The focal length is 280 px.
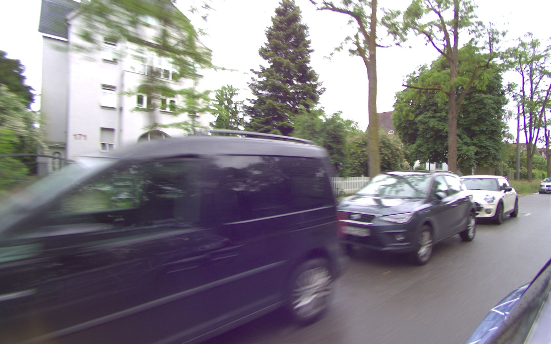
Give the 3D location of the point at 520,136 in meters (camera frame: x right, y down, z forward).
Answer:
(34.03, -4.26, 39.04)

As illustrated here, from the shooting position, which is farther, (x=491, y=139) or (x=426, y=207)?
(x=491, y=139)

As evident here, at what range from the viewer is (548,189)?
75.2 ft

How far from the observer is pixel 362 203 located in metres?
4.99

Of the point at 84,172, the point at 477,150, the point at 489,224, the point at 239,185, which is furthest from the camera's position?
the point at 477,150

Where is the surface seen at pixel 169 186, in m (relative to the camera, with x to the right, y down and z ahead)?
(-0.73, 0.13, 2.04)

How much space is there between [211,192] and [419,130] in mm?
32969

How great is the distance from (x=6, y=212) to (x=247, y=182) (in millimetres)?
2187

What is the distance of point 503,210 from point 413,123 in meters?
26.3

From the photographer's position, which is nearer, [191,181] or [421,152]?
[191,181]

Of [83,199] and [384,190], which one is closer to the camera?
[83,199]

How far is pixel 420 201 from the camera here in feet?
15.8

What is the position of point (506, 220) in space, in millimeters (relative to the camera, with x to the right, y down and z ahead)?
(7282, 1528, 8830)

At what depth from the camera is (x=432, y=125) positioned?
28.9 m

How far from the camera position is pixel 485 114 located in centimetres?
2734

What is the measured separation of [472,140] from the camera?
27.9m

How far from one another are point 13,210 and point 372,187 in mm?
5772

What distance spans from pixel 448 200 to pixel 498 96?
30.4 metres

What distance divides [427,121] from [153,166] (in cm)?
3257

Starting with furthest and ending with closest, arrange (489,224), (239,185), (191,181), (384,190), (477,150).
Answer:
(477,150) → (489,224) → (384,190) → (239,185) → (191,181)

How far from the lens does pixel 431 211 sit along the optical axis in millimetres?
4821

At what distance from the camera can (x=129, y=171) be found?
1807 millimetres

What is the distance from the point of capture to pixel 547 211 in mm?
11173
